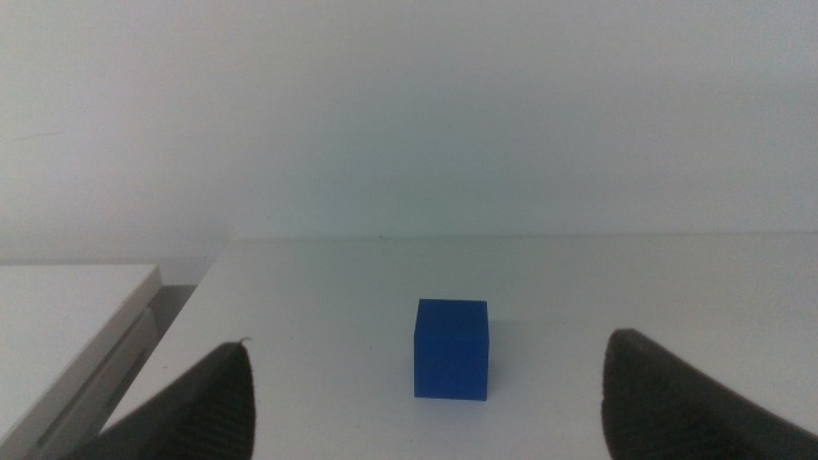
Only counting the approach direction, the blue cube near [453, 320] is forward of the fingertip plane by 25.1 cm.
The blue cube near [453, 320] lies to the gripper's right.
